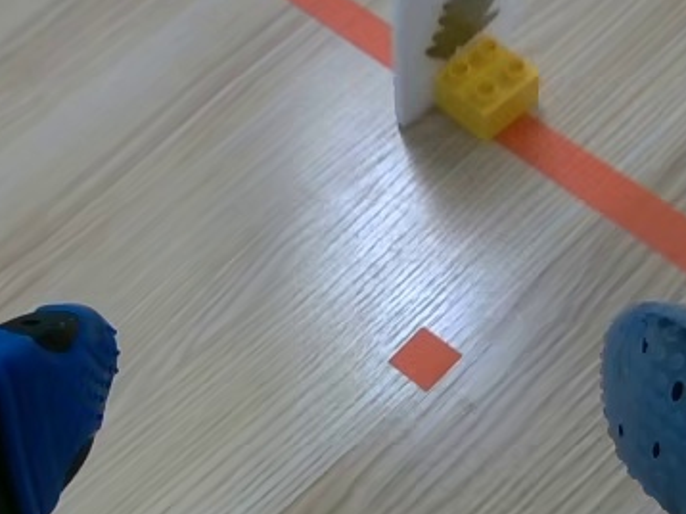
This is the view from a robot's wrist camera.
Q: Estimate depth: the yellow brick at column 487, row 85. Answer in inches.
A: 12.4 inches.
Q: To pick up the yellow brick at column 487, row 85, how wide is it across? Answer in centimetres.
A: 3.9 centimetres.
